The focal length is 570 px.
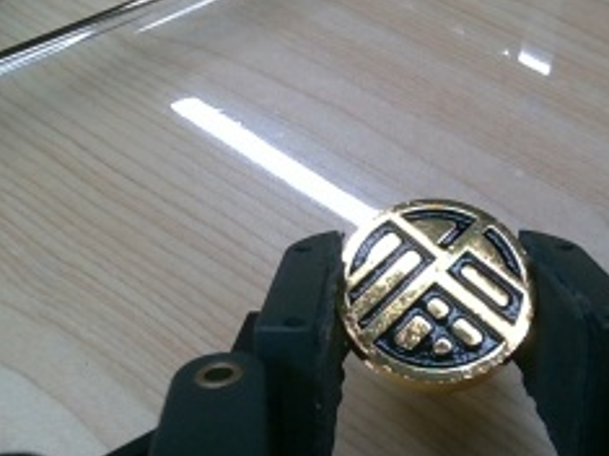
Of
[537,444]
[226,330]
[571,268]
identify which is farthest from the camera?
[226,330]

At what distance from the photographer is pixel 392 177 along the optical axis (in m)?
0.144

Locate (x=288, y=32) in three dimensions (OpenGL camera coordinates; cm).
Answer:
(-0.4, 5.9, -17.4)

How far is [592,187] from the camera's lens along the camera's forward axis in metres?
0.132

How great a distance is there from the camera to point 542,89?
0.148m

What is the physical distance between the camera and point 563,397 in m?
0.074

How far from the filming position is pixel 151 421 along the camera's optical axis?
0.128m

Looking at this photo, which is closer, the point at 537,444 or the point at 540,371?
the point at 540,371

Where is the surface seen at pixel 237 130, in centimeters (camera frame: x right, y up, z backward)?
(-1.8, 2.7, -16.0)

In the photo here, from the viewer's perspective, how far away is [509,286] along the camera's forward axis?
0.269 ft

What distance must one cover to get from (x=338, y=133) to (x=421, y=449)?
83mm

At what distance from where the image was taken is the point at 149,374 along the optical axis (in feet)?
0.435

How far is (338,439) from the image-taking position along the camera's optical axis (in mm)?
117

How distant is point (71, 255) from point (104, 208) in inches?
0.57

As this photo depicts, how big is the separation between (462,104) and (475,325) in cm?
8.7

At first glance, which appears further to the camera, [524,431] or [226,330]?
[226,330]

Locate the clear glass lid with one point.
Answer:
(218, 91)

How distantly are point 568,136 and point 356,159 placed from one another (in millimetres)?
56
